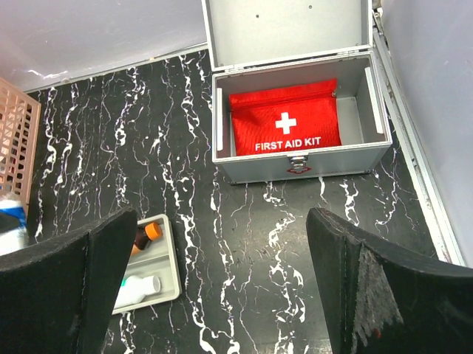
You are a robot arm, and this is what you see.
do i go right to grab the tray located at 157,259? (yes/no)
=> no
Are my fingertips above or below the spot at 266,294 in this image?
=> above
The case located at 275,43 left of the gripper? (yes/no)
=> no
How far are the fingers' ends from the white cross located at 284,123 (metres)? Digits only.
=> 0.383
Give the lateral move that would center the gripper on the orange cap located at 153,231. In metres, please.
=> 0.134 to the left
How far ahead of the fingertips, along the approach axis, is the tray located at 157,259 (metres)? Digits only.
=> 0.142
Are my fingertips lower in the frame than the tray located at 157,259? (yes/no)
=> no
